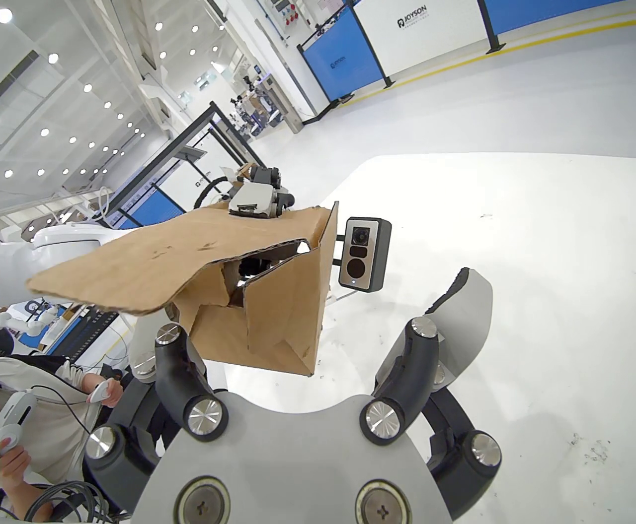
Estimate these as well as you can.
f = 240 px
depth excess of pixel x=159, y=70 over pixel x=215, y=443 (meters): 4.3
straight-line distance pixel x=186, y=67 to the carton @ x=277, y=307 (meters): 6.1
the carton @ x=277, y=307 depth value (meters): 0.1
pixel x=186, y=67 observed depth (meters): 4.5
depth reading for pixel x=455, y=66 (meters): 2.4
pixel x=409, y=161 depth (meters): 0.5
